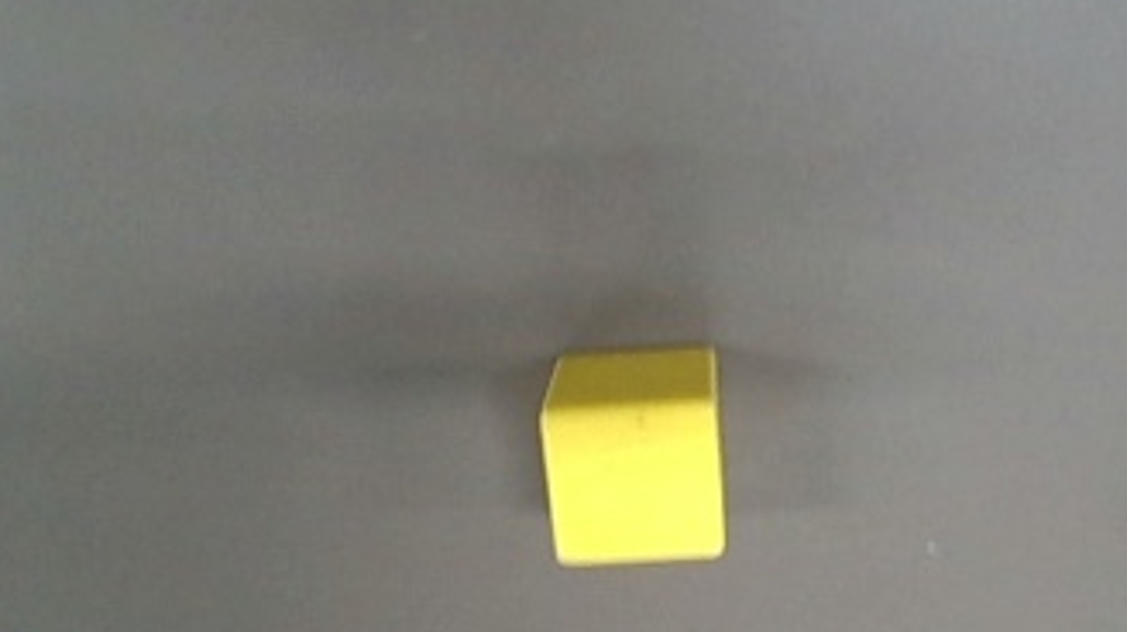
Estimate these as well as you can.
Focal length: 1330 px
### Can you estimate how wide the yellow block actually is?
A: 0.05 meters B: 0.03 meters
A

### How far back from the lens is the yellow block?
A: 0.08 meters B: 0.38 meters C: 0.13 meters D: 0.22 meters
B

